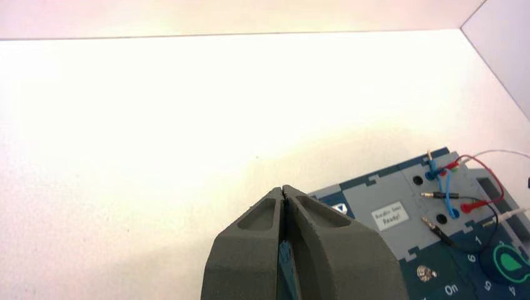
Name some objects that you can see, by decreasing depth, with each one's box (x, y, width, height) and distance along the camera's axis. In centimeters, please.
blue cable: [426, 159, 17, 33], 38.1 cm
red cable: [444, 154, 60, 60], 36.1 cm
gray electronic task board: [311, 155, 219, 145], 35.2 cm

